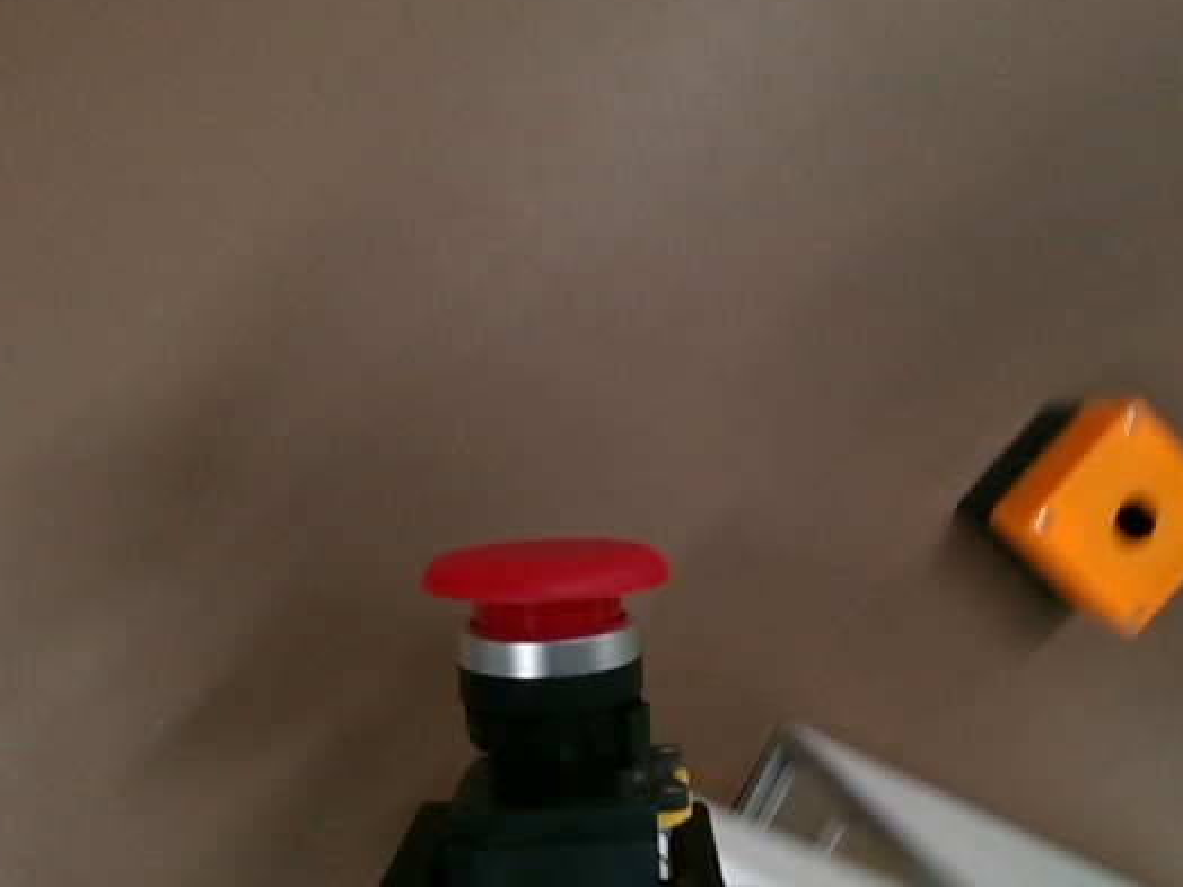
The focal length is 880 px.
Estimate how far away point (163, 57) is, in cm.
36.0
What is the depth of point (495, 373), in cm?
39.7
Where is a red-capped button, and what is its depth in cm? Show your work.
Location: (540, 592)
Edges: (427, 590), (642, 590)
Apparent size = 642 − 427 = 215 px
Actual size ≈ 3.4 cm
Depth = focal length × actual size / apparent size = 880 × 3.4 / 215 = 13.9 cm
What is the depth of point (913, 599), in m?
0.440
